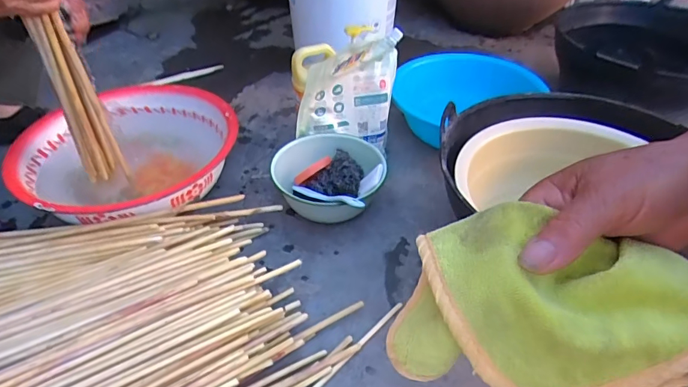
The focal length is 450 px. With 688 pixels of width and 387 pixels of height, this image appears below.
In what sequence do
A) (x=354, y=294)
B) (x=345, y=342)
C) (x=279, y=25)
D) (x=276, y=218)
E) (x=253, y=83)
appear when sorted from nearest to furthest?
(x=345, y=342) → (x=354, y=294) → (x=276, y=218) → (x=253, y=83) → (x=279, y=25)

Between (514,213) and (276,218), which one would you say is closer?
(514,213)

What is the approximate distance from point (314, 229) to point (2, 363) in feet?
1.496

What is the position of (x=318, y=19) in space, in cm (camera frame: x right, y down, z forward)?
(-6.1, -41.9, 108.7)

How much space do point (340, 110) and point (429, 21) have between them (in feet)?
1.974

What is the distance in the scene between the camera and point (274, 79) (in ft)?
3.879

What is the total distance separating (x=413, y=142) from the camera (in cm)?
95.6

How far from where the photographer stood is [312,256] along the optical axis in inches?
29.53

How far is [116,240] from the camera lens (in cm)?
70.3

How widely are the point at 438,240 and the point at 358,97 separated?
62.0 centimetres

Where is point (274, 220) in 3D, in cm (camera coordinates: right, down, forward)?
(-12.3, 4.8, 80.2)

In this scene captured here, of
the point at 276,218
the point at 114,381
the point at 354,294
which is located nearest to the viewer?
the point at 114,381

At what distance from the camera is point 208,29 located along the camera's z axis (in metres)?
1.366

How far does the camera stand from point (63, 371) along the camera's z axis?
530mm

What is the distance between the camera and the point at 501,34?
124.4 cm

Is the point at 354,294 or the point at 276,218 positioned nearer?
the point at 354,294

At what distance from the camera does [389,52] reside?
80.4 centimetres

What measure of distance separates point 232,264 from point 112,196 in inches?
12.83

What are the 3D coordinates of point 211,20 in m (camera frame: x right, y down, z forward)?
(-0.410, -0.538, 1.399)

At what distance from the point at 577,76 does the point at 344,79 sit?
442 mm

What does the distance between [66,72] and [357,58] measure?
44.7 centimetres

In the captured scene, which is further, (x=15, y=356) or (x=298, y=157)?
(x=298, y=157)

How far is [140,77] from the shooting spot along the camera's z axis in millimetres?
1163
